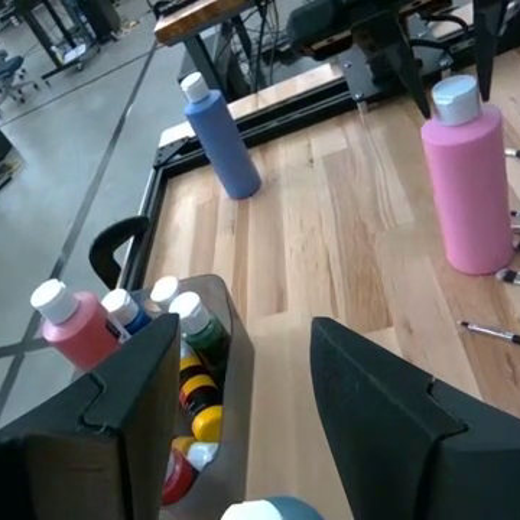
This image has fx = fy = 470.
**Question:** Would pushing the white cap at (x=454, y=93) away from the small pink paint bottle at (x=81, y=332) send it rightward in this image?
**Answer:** Yes.

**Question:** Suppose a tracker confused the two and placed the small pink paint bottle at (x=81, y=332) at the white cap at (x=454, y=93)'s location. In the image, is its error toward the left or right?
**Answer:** Right.

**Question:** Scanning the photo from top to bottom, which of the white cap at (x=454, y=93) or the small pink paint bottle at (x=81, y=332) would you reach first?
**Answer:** The white cap.

